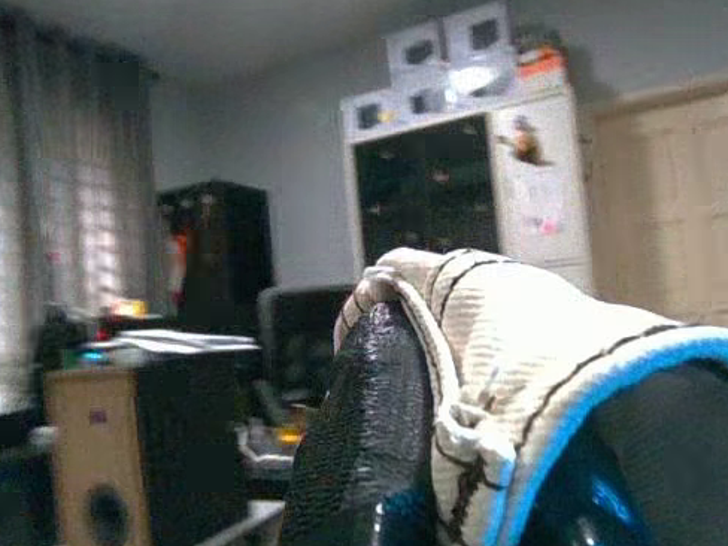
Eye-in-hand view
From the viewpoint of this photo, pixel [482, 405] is 6cm away.
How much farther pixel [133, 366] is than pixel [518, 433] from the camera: 100cm.
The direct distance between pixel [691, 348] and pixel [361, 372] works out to 4cm.
